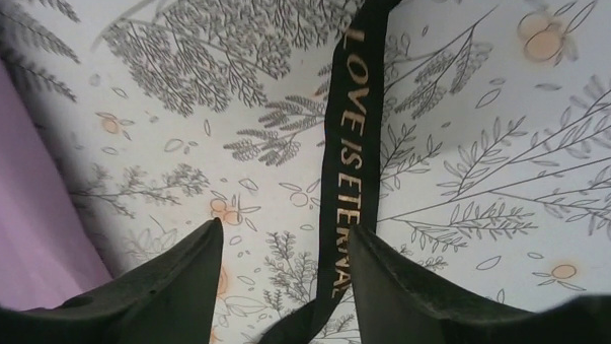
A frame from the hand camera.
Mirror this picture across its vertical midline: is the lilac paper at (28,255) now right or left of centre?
right

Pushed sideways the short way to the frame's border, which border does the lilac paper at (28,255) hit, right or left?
left

